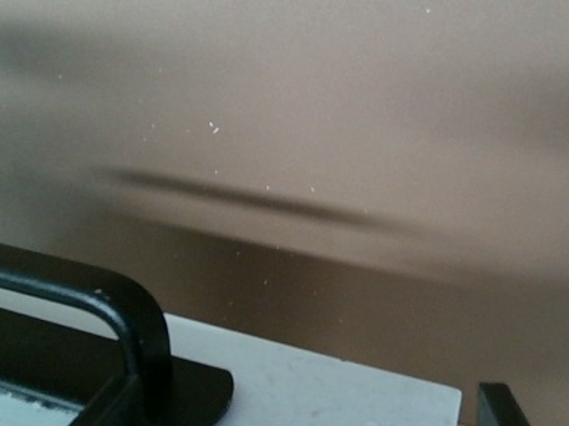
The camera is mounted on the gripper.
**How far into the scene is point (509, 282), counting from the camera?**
About 10.5 inches.

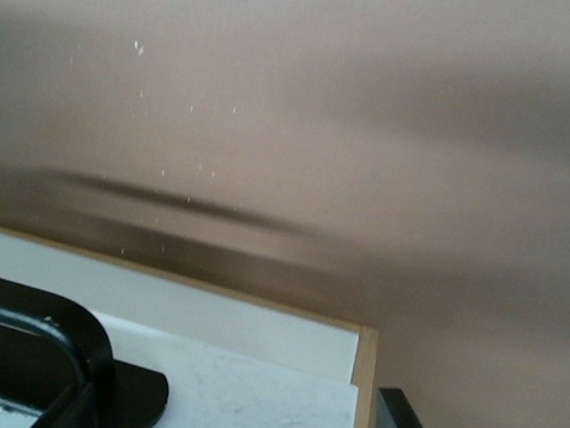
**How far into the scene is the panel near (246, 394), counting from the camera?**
About 8.5 inches.

